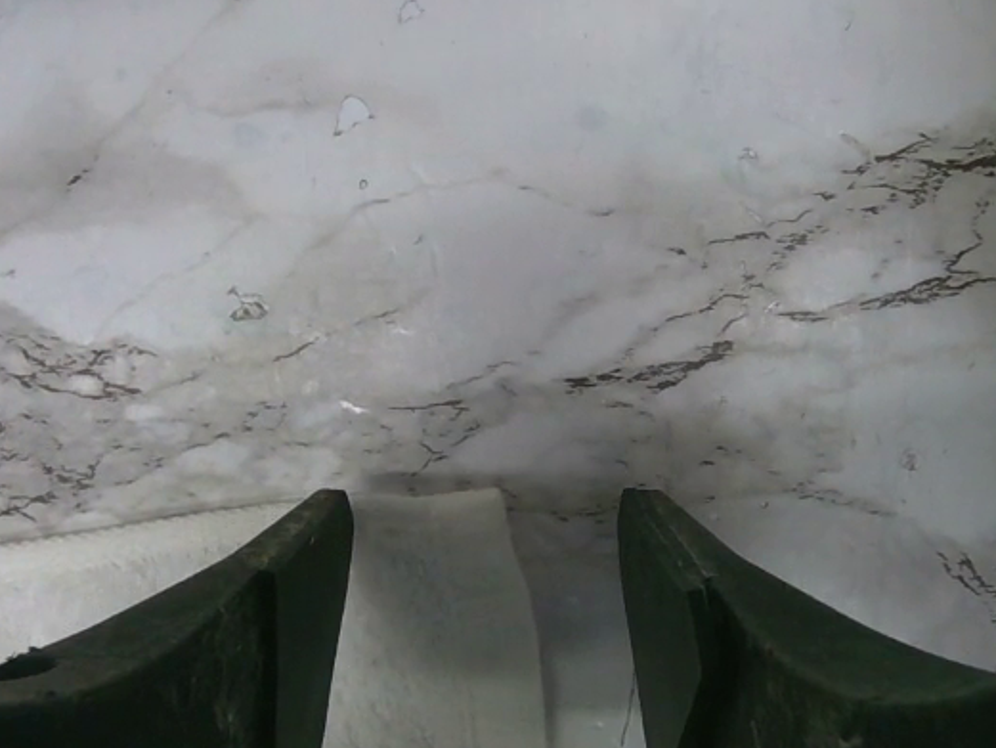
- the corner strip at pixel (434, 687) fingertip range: 0.04m
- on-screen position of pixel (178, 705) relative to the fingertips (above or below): below
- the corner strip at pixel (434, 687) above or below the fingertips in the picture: below
